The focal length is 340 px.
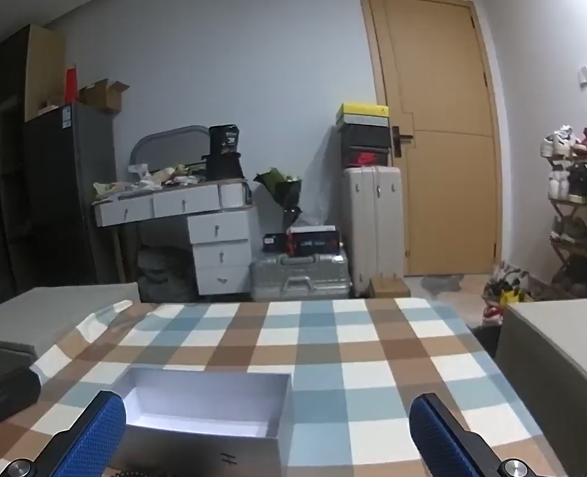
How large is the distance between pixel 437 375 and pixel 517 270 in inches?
74.63

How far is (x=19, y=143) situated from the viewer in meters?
1.846

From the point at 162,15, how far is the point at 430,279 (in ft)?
9.032

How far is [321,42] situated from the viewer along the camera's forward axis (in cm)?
205.2

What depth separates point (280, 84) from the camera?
2.116 m

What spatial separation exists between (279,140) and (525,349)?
6.574 ft

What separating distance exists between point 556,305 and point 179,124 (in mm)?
2308

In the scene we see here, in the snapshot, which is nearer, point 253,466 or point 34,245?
point 253,466

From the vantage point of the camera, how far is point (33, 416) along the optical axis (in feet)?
0.981

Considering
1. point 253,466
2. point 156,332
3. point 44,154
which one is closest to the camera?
point 253,466

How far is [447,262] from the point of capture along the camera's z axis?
2.252 meters

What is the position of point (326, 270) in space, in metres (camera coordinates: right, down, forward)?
(0.152, 0.147, 1.576)

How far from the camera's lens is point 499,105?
2016 millimetres

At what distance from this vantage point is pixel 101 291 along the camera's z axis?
2.315 ft

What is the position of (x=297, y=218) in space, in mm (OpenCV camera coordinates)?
(28, -126, 2105)

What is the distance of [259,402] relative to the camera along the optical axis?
0.314 meters

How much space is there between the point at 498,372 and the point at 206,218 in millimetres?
1660

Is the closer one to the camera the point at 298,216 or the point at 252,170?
the point at 298,216

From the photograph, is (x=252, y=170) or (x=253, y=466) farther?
(x=252, y=170)

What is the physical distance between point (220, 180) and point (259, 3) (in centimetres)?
142.8

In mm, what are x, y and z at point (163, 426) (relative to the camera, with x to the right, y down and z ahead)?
(-140, 200, 307)

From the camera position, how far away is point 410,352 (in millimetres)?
445

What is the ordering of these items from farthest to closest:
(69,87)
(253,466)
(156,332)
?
(69,87) > (156,332) > (253,466)
